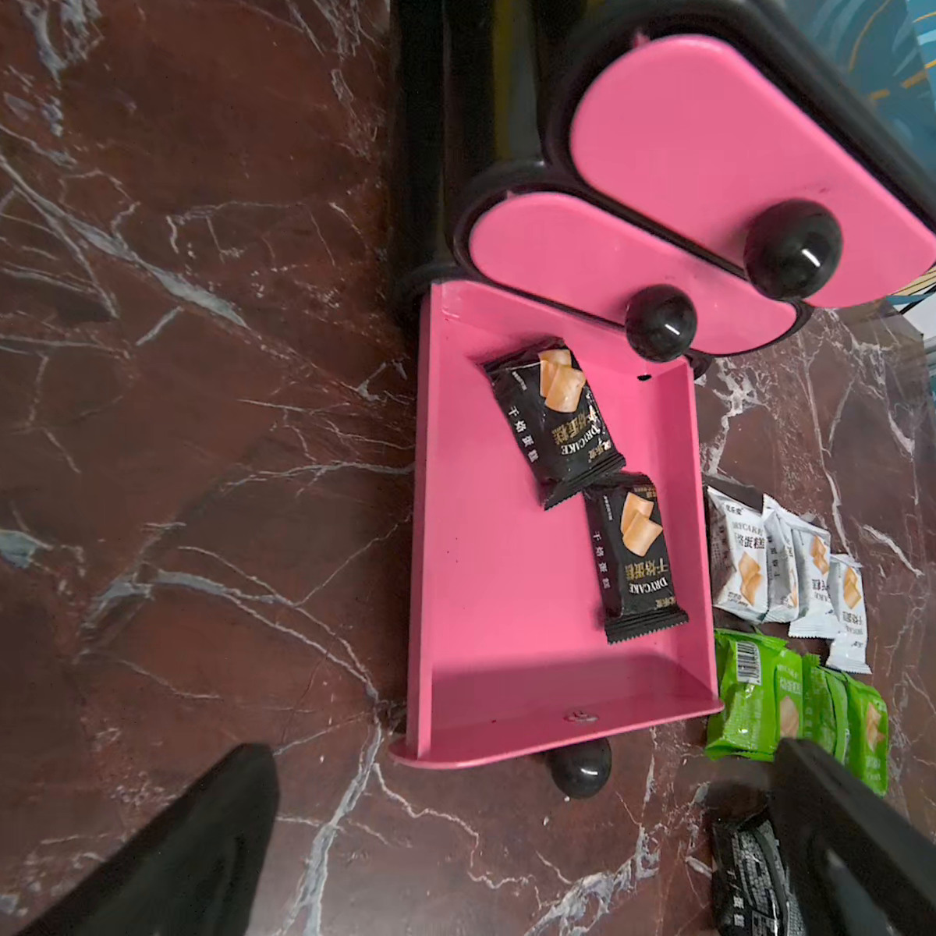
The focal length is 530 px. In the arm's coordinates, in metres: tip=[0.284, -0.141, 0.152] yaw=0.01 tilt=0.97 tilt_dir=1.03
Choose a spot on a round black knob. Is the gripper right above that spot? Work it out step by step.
Round black knob: pixel (792, 255)
Going straight down, the gripper lands at: (302, 700)
Error right in the image ≈ 0.095 m
Error up in the image ≈ 0.134 m
Image right, in the arm's axes = (cos(yaw), sin(yaw)) = (cos(0.01), sin(0.01)) = (1.000, 0.010)
Image up, in the arm's axes = (-sin(yaw), cos(yaw)) = (-0.010, 1.000)
Move = error right * image right + error up * image up = 0.095 * (1.000, 0.010) + 0.134 * (-0.010, 1.000) = (0.094, 0.135) m
Target = tip + move = (0.284, -0.141) + (0.094, 0.135) = (0.378, -0.006) m
Distance to move = sqrt(0.094^2 + 0.135^2) = 0.165 m
Lined up (within 0.02 m)? 0.165 >= 0.02, so no
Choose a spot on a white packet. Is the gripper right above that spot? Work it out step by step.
White packet: pixel (735, 524)
Going straight down, the gripper lands at: (302, 700)
Error right in the image ≈ 0.267 m
Error up in the image ≈ 0.091 m
Image right, in the arm's axes = (cos(yaw), sin(yaw)) = (cos(0.01), sin(0.01)) = (1.000, 0.010)
Image up, in the arm's axes = (-sin(yaw), cos(yaw)) = (-0.010, 1.000)
Move = error right * image right + error up * image up = 0.267 * (1.000, 0.010) + 0.091 * (-0.010, 1.000) = (0.266, 0.094) m
Target = tip + move = (0.284, -0.141) + (0.266, 0.094) = (0.550, -0.047) m
Distance to move = sqrt(0.266^2 + 0.094^2) = 0.282 m
Lined up (within 0.02 m)? 0.282 >= 0.02, so no
